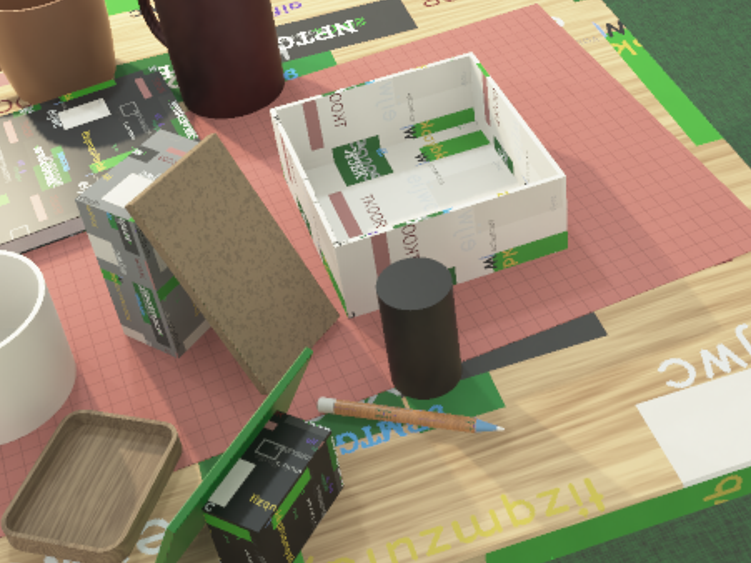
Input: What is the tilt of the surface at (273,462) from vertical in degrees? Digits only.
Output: 90
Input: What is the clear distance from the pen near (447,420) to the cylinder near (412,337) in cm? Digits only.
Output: 1.3
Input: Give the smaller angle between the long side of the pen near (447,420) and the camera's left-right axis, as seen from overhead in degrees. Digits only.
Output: 16
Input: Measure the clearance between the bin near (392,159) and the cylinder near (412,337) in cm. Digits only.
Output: 4.2
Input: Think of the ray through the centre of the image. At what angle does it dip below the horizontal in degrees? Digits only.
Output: 43
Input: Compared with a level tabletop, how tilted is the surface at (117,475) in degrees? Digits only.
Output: 0
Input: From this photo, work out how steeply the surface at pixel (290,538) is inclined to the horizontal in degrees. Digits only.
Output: 90
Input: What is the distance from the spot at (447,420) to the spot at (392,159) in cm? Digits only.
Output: 25.8
